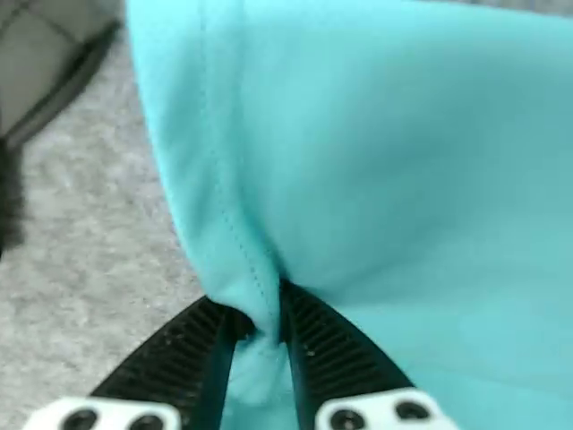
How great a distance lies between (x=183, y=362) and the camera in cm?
8.7

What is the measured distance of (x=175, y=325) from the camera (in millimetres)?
98

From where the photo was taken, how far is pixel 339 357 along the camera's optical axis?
0.088 meters

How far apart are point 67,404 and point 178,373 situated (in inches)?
0.82

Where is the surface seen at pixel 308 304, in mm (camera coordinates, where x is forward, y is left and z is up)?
(107, -8, -24)

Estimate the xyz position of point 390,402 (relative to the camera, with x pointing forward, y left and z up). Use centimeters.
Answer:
(7.4, -2.0, -3.4)

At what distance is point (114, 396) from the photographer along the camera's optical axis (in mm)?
78

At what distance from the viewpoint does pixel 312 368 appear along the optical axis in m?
0.086

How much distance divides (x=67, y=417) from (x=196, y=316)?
0.036m

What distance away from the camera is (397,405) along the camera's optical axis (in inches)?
2.91

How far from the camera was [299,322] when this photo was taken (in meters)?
0.101

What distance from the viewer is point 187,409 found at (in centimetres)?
7.6

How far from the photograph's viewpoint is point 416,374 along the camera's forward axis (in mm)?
144

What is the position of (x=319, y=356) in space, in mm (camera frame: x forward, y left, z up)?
(89, -9, -31)
